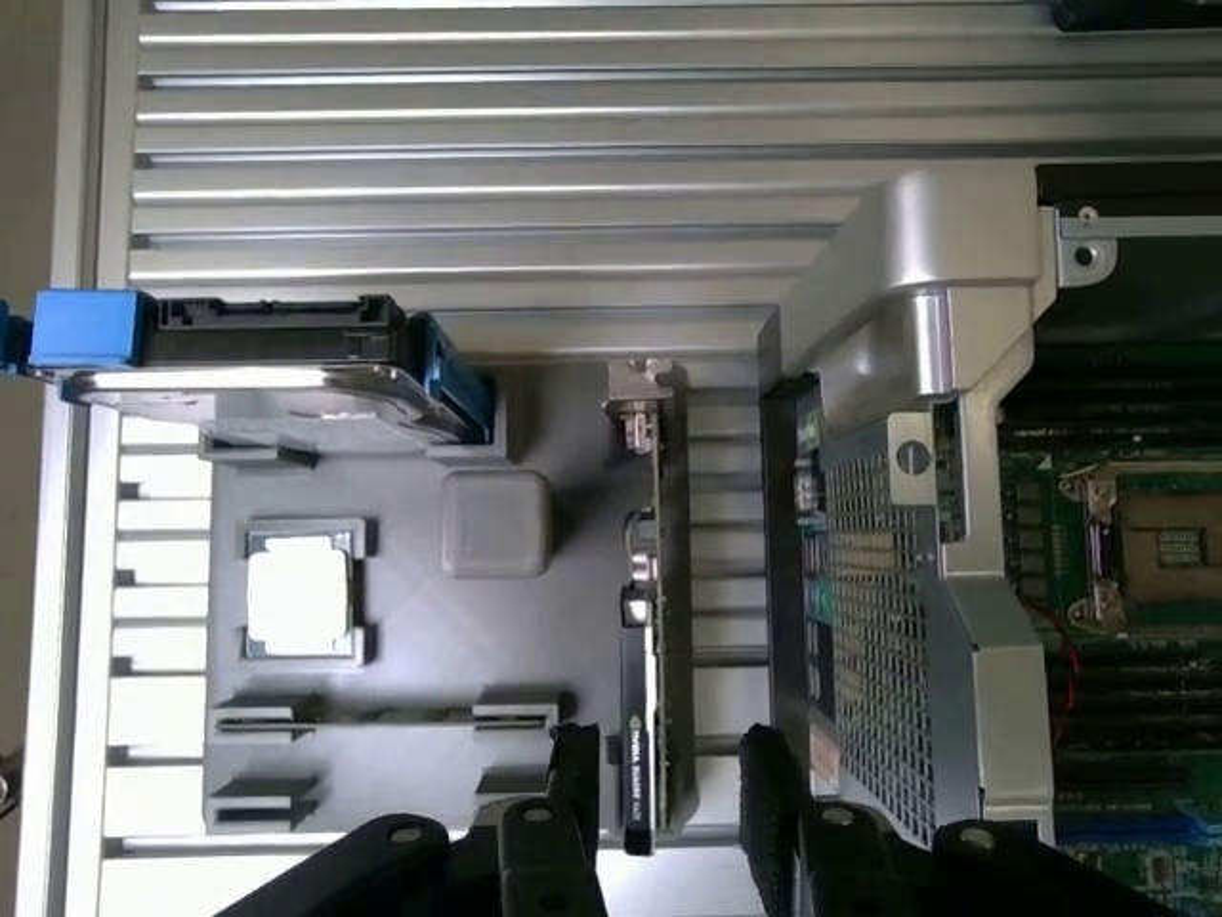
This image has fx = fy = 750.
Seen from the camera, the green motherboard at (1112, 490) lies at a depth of 32 centimeters.
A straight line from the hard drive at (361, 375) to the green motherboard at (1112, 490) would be 31 centimeters long.
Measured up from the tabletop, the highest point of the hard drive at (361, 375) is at 16 centimeters.
